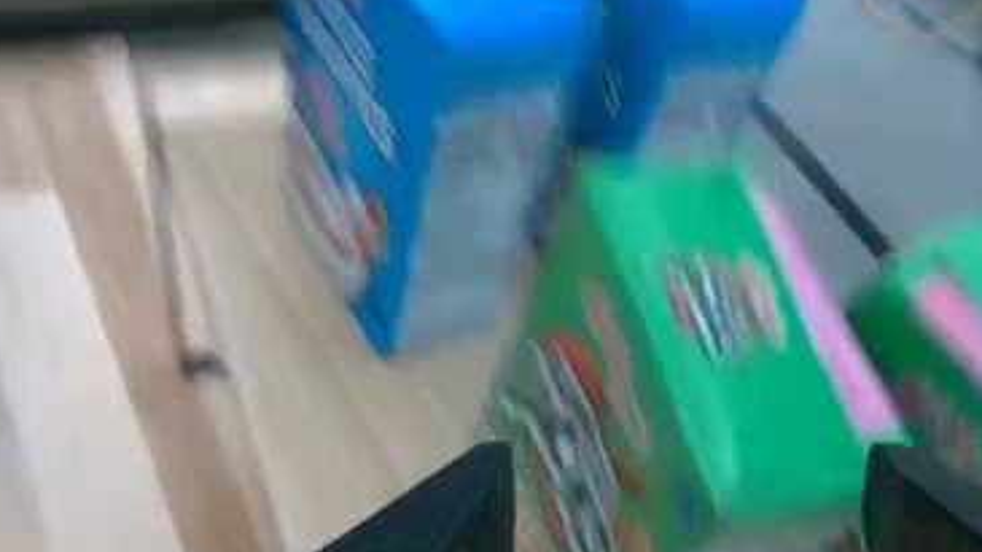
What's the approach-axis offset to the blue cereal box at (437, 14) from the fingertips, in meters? 0.094 m
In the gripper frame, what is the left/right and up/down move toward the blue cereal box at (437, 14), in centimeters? Left 4.7 cm; up 5.5 cm
